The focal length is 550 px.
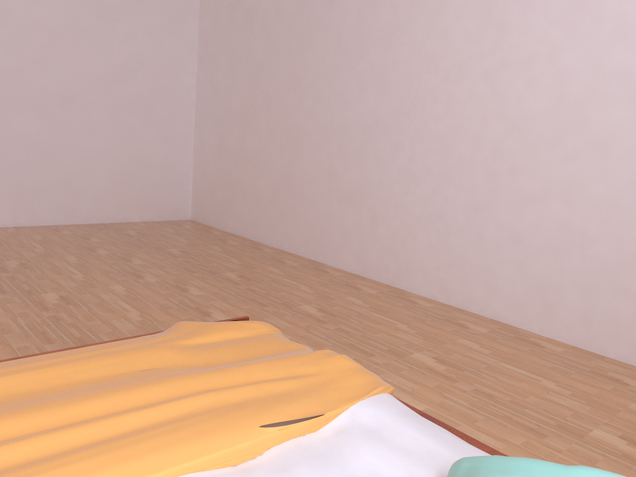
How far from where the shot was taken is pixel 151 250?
4229 mm

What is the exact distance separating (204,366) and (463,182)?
227 cm

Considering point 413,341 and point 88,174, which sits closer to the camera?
point 413,341

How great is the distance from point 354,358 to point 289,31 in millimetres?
2976

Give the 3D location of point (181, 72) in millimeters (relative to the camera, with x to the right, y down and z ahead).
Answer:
(-1351, -1633, 5433)

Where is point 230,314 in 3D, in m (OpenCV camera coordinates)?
(-0.46, 0.40, 2.90)

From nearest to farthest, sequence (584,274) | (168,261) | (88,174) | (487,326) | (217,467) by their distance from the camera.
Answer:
(217,467) < (584,274) < (487,326) < (168,261) < (88,174)

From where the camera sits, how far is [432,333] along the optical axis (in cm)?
286

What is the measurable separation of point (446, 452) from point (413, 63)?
113 inches

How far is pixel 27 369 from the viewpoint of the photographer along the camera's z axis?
135 centimetres

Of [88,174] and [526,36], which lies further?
[88,174]

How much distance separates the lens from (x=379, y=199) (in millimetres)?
3807

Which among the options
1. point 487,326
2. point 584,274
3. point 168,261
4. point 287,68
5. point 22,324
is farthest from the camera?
point 287,68

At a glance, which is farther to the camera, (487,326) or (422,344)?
(487,326)

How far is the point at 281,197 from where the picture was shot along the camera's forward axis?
4.63 meters

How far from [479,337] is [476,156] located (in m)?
1.06

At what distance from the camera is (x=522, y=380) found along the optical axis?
2.36 metres

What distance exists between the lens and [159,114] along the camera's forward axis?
536 centimetres

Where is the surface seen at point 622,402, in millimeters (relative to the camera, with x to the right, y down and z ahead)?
(1230, 663, 2224)

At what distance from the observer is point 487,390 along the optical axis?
7.32ft

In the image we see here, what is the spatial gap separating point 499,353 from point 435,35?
6.39 feet

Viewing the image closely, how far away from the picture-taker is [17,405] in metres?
1.17

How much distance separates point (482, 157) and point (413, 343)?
120cm
